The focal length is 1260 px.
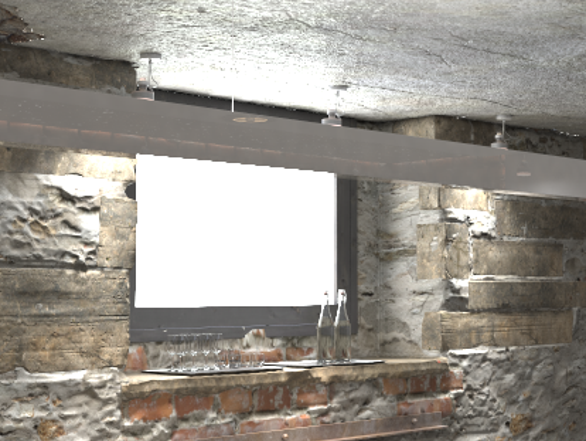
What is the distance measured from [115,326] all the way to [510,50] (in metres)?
1.61

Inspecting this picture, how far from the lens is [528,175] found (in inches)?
135

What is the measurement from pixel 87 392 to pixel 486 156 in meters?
1.68

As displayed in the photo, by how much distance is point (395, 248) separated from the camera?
5698 millimetres

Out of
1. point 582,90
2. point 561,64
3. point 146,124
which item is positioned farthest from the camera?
point 582,90

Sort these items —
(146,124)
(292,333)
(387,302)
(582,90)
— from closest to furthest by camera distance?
(146,124)
(582,90)
(292,333)
(387,302)

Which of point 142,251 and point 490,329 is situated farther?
point 490,329

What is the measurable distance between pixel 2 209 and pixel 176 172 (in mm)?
1083

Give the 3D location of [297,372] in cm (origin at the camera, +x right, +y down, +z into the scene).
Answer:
(2, 58, 484)

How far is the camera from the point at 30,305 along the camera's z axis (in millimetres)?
4117

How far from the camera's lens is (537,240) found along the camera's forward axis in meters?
5.97

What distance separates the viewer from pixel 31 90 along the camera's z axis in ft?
7.83

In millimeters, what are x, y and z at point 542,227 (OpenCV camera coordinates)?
(1210, 35, 6004)

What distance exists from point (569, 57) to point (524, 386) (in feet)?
7.03

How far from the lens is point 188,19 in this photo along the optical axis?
3708mm

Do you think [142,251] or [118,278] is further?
[142,251]

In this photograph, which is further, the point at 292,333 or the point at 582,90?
the point at 292,333

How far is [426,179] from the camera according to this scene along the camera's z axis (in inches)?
123

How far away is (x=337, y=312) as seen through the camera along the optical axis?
5.15 metres

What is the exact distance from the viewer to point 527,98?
16.6 ft

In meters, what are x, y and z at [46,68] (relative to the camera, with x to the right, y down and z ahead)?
(-0.79, -0.49, 4.19)

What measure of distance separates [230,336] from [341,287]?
665mm

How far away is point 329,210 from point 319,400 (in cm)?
99
